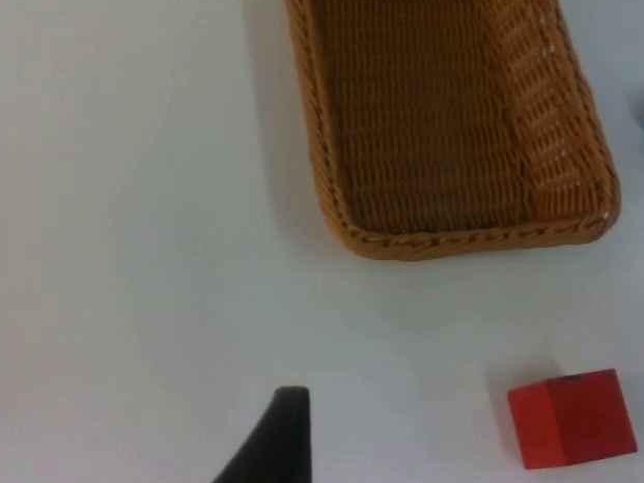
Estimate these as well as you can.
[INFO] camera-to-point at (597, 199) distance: 408mm
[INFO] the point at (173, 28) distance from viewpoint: 478mm
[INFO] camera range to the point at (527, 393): 392mm
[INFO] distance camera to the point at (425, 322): 424mm
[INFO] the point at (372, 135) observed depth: 458mm
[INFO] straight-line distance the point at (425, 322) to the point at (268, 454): 346mm
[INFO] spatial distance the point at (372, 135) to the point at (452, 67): 94mm
